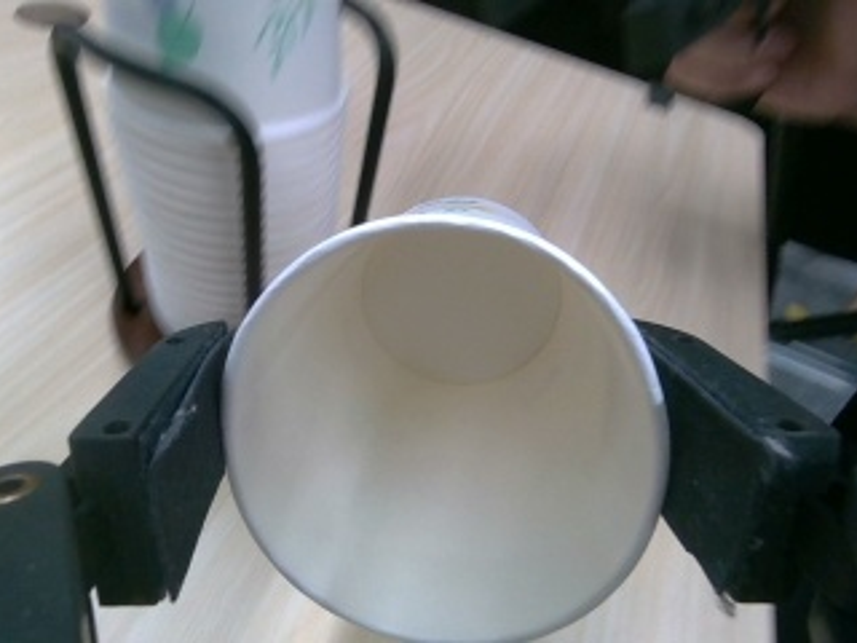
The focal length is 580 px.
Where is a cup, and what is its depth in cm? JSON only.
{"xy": [443, 419], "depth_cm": 13.5}
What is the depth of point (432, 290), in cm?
14.3
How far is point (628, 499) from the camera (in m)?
0.083
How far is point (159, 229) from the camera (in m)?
0.187
